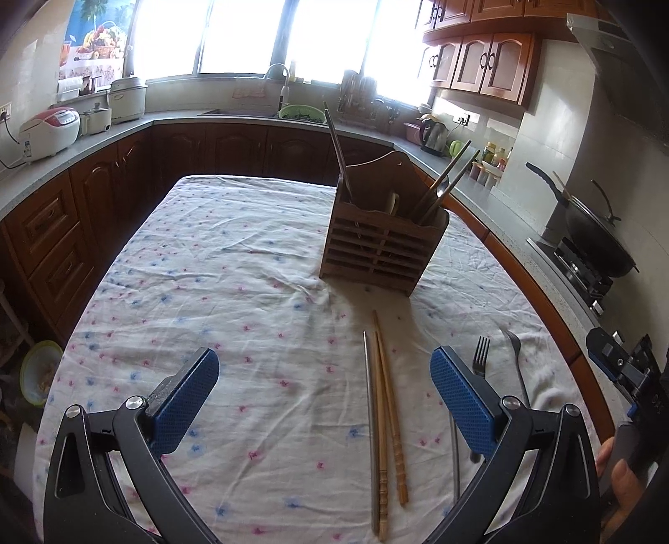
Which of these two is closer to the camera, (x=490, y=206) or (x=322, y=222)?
(x=322, y=222)

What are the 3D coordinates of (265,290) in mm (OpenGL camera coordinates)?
(-71, -19, -322)

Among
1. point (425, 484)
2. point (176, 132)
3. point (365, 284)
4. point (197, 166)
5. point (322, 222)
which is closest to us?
point (425, 484)

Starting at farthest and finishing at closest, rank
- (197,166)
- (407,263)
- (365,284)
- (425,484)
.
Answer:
(197,166) → (365,284) → (407,263) → (425,484)

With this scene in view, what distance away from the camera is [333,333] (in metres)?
0.291

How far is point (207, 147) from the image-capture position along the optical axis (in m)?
1.232

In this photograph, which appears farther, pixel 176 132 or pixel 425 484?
pixel 176 132

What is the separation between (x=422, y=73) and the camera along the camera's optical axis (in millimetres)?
1380

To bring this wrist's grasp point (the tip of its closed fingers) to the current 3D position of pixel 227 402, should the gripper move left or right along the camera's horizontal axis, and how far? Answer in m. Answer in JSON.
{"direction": "left", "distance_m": 0.085}

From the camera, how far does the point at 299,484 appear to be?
15.9cm

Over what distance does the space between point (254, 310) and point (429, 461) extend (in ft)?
0.832

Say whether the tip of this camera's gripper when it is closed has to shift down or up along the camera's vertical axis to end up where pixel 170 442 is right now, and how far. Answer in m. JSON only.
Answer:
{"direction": "down", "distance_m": 0.021}

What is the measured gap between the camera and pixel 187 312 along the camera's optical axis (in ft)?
0.878

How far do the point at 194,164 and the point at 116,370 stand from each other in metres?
1.426

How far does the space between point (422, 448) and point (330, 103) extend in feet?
6.408

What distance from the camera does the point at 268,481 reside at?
0.156 meters

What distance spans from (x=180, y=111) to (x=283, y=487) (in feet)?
6.501

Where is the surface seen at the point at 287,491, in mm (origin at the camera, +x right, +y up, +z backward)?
(-27, -174, -152)

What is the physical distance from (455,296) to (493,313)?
0.084 metres

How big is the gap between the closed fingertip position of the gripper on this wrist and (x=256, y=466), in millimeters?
137

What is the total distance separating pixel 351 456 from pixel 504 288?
463mm

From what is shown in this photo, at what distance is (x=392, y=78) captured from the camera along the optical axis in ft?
5.258

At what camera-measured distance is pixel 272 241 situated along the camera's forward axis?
405mm

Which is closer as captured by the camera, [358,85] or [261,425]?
[261,425]

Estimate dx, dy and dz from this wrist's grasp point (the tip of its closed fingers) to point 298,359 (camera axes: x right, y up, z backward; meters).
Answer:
(-0.024, -0.052, -0.126)

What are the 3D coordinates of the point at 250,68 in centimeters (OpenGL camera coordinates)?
(-55.8, 161.2, -148.9)

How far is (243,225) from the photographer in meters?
0.427
